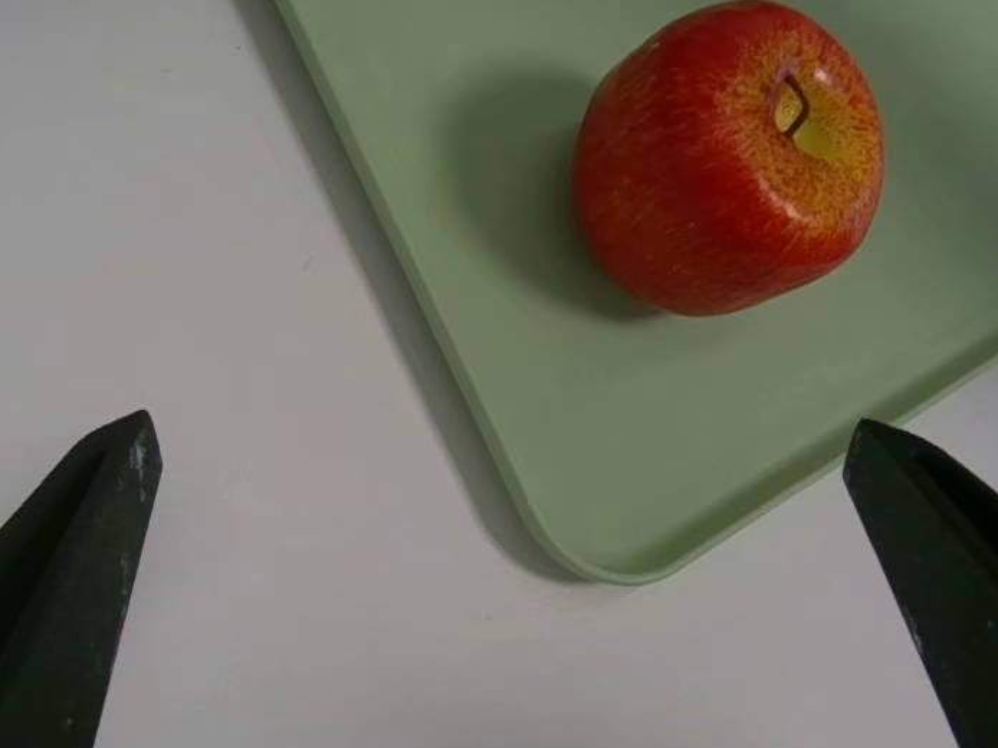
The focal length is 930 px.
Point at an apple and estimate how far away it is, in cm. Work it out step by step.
Location: (726, 170)
Endpoints: (578, 219), (871, 96)
Size in pixels = sqrt((871 - 578)^2 + (219 - 96)^2) = 318 px
Actual size ≈ 8.0 cm
Depth = focal length * actual size / size in pixels = 930 * 8.0 / 318 = 23.4 cm
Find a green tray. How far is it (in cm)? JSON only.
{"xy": [662, 417], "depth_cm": 27.9}
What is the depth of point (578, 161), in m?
0.252
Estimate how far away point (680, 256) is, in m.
0.237
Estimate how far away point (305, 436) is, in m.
0.238
